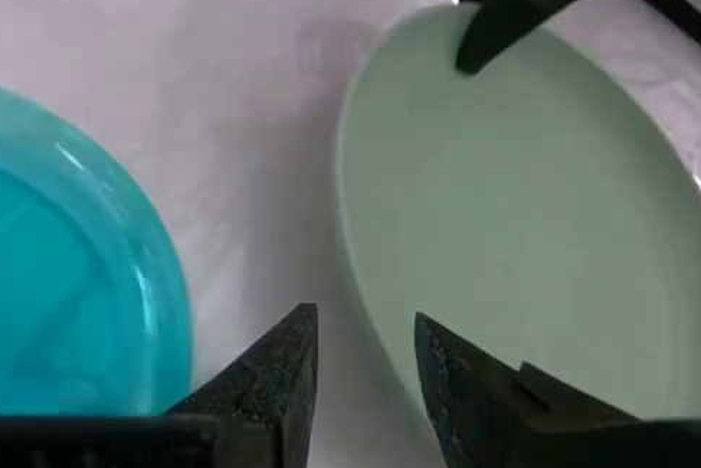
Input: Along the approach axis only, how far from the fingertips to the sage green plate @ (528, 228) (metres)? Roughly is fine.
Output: 0.10 m
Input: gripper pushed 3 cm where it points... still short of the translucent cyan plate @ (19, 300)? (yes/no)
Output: no
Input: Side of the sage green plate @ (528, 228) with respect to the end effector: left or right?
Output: right
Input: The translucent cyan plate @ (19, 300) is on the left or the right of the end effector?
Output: left
